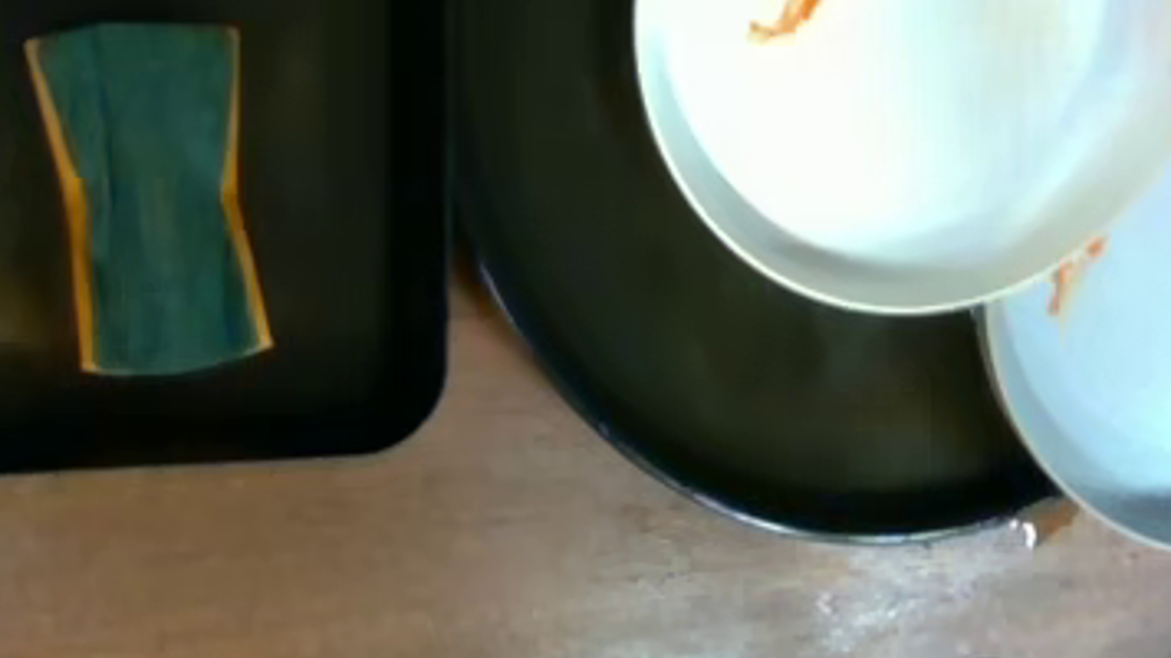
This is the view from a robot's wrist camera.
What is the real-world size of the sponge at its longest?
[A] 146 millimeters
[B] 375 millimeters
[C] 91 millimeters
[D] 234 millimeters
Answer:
C
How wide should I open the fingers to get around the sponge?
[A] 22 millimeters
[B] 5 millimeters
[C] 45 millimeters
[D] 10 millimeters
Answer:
C
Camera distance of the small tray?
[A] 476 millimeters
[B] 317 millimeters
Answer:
B
